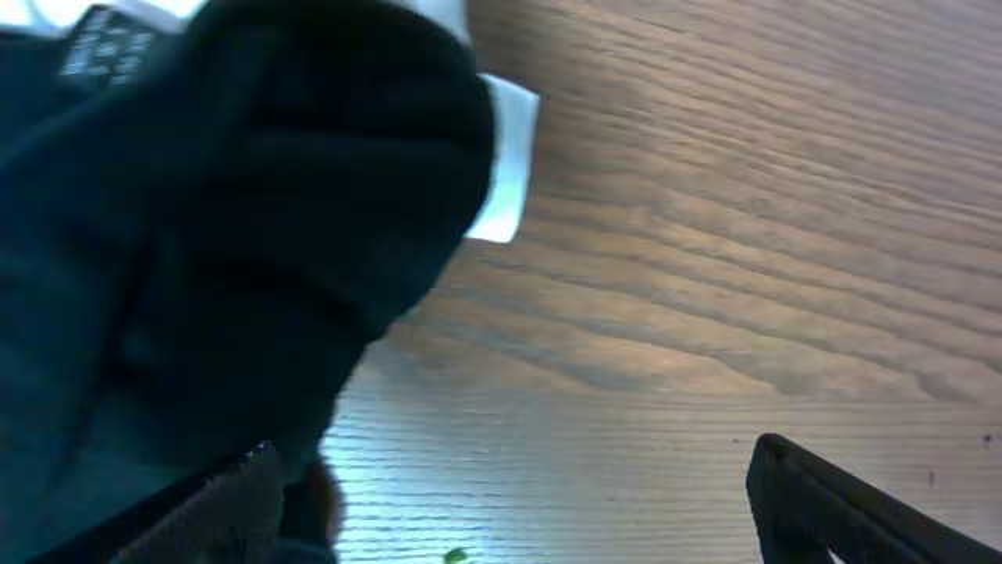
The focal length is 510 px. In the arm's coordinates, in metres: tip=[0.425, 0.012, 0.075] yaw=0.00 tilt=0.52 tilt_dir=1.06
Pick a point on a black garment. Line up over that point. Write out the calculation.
Black garment: at (241, 196)
Where the gripper would land: (435, 377)
Offset right in the image ~ -0.053 m
Offset up in the image ~ 0.053 m
Image right, in the arm's axes = (cos(yaw), sin(yaw)) = (cos(0.00), sin(0.00)) = (1.000, 0.000)
Image up, in the arm's axes = (-sin(yaw), cos(yaw)) = (0.000, 1.000)
Move = offset right * image right + offset up * image up = -0.053 * (1.000, 0.000) + 0.053 * (0.000, 1.000) = (-0.053, 0.053) m
Target = tip + move = (0.425, 0.012) + (-0.053, 0.053) = (0.372, 0.065) m
Length of the move = sqrt((-0.053)**2 + 0.053**2) = 0.075 m
Lined up before moving (within 0.02 m)? 0.075 >= 0.02, so no
